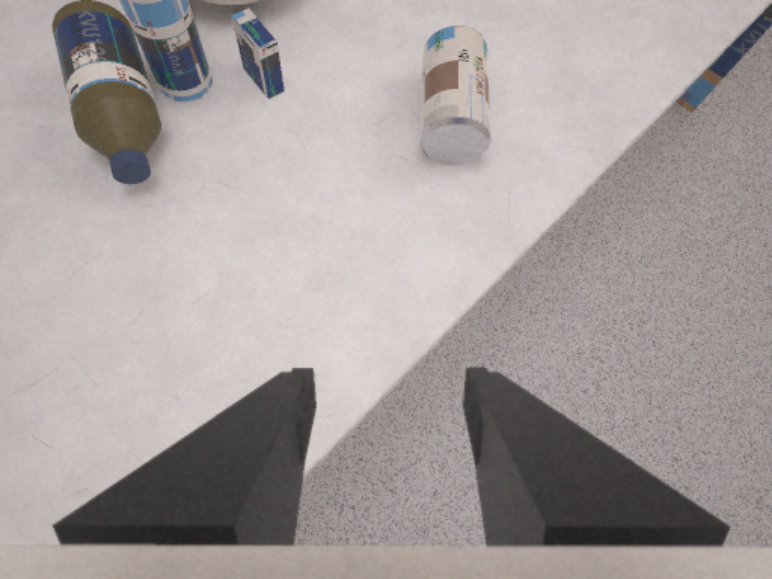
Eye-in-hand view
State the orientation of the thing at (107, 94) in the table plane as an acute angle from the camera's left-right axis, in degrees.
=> 68
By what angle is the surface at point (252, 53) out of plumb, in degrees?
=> 1
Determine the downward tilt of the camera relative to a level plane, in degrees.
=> 67
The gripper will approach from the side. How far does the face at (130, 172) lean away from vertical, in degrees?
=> 0
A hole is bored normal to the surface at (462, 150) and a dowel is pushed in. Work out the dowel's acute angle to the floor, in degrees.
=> 0
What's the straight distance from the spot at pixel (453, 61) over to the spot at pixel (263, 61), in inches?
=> 7.0
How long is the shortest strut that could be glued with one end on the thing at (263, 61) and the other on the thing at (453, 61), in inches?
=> 5.5
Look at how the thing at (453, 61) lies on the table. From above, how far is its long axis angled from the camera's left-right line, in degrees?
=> 87
